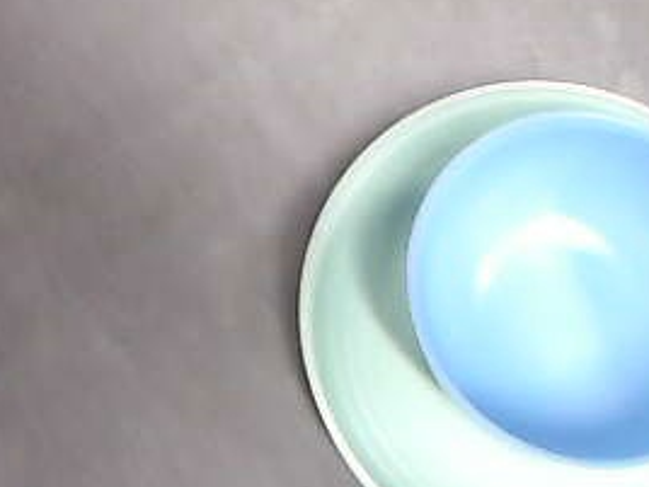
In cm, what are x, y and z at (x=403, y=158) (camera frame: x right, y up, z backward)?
(3.3, 3.5, -45.8)

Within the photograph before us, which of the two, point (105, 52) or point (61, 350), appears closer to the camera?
point (61, 350)

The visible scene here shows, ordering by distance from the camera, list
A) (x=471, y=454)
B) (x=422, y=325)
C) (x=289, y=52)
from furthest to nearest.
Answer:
(x=289, y=52) → (x=471, y=454) → (x=422, y=325)

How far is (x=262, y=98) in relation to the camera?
481 millimetres

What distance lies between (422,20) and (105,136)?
0.483ft

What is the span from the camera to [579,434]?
0.405 meters

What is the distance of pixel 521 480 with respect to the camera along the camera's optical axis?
42.0 cm

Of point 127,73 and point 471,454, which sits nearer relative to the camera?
point 471,454

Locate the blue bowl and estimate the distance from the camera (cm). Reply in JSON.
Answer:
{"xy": [589, 282], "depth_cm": 45.0}

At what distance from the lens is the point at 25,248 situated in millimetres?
455

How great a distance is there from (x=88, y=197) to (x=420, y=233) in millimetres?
143

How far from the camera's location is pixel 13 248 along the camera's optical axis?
455 mm

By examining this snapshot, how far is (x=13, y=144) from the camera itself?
18.53 inches

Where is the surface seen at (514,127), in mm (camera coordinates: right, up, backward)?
(72, 44, -412)

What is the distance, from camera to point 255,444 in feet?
1.406

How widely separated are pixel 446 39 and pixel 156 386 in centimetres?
19.8

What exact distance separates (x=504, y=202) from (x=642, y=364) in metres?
0.087

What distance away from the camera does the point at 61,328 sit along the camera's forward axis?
1.456ft
